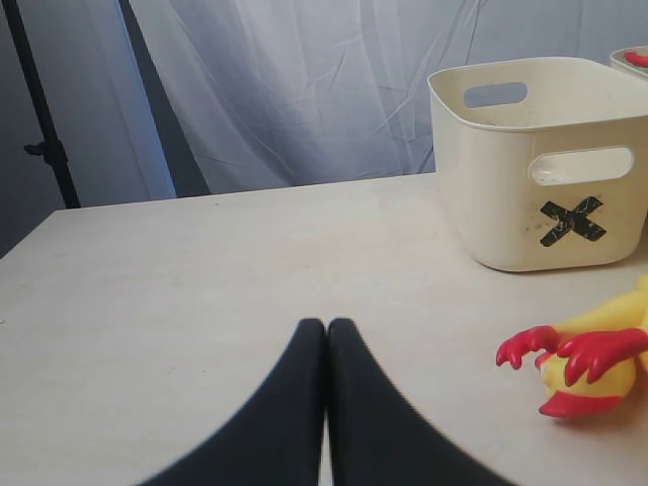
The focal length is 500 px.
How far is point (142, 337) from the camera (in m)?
0.446
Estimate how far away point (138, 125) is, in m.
0.979
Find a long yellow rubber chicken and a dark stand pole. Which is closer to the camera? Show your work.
Long yellow rubber chicken: at (585, 365), depth ≈ 25.0 cm
Dark stand pole: at (51, 149), depth ≈ 77.6 cm
Comparison: 25.0 < 77.6
Closer to the camera: long yellow rubber chicken
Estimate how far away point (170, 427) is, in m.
0.354
